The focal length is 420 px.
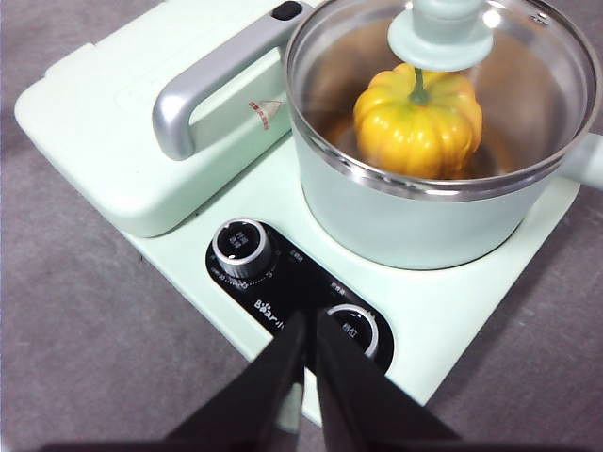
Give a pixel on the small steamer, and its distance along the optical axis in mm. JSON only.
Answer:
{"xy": [415, 201], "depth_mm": 198}

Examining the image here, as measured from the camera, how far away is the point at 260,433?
0.068 meters

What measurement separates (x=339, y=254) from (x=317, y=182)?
2.13 inches

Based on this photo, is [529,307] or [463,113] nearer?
[463,113]

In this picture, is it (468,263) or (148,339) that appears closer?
(468,263)

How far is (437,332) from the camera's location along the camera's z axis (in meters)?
0.240

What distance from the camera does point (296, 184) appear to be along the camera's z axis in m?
0.299

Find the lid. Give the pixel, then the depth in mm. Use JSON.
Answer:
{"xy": [443, 56], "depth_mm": 208}

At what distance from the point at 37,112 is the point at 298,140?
0.204 meters

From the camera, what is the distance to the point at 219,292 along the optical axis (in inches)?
10.29

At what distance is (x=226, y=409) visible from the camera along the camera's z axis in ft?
0.245

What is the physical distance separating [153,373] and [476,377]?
0.217m

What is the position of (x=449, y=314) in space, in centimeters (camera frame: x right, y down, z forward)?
(8.1, 5.2, 24.5)

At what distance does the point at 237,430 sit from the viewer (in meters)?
0.069

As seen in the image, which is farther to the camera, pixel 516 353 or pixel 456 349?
pixel 516 353

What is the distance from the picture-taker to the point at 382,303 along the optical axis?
0.823 feet

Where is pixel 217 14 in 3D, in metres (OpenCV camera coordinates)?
(-0.074, -0.170, 0.346)

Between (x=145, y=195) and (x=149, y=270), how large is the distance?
0.304 feet

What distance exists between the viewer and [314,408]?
225 mm
